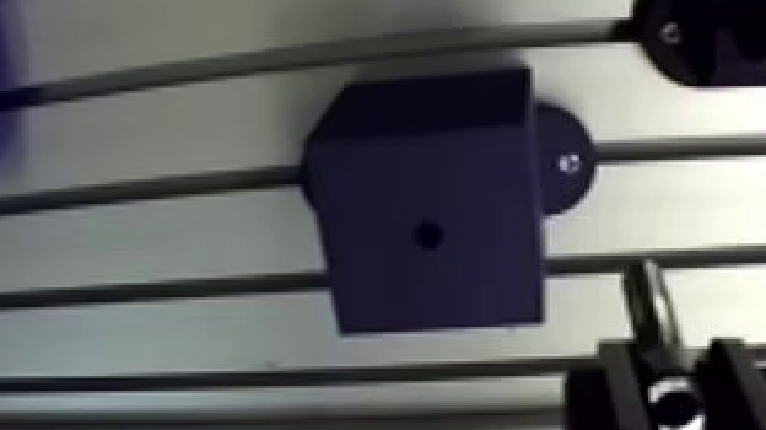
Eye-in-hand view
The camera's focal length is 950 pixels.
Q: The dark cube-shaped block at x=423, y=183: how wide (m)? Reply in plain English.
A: The span of the dark cube-shaped block at x=423, y=183 from edge to edge is 0.074 metres.
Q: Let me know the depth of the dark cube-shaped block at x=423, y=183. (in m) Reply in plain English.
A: The range from the camera to the dark cube-shaped block at x=423, y=183 is 0.309 metres.
